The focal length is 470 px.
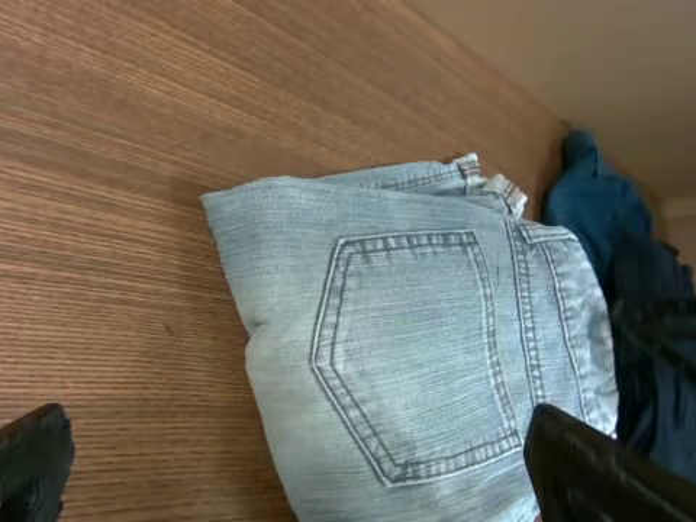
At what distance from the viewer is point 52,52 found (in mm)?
198

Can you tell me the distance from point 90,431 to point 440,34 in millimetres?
406

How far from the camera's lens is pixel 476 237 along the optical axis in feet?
1.007

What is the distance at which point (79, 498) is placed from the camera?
0.571 feet

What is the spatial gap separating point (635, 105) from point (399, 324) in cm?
44.8

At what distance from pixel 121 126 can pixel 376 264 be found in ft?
0.473

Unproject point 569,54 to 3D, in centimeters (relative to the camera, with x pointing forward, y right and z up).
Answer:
(45.7, 20.5, 19.3)

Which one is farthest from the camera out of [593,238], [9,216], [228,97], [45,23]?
[593,238]

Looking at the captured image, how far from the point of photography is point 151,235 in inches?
8.42

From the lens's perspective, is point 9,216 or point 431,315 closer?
point 9,216

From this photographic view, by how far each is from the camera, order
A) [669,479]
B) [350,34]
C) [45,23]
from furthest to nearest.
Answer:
[350,34], [45,23], [669,479]

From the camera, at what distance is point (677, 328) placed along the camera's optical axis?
312mm

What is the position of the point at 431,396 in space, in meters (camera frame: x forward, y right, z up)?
(0.251, 0.043, -0.071)

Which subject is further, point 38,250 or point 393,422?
point 393,422

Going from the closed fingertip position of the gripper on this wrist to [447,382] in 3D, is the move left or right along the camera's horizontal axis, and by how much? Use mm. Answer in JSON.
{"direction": "right", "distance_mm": 63}

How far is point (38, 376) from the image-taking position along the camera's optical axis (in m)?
0.172

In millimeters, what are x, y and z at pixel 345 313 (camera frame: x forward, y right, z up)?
(235, -2, -26)

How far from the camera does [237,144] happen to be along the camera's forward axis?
256mm

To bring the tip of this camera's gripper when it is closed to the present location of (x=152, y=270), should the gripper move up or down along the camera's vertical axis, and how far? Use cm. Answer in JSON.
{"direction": "up", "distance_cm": 3.0}

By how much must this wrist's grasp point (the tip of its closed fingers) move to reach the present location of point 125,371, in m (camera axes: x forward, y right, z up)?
(0.100, -0.086, -0.014)

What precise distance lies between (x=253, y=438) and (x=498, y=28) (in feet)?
1.292

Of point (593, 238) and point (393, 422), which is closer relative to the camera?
point (393, 422)

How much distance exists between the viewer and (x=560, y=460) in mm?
87

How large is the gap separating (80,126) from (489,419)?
0.258 metres

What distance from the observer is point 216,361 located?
0.225 metres

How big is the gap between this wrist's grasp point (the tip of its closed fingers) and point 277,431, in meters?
0.137

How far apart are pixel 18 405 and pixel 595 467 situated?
0.615ft
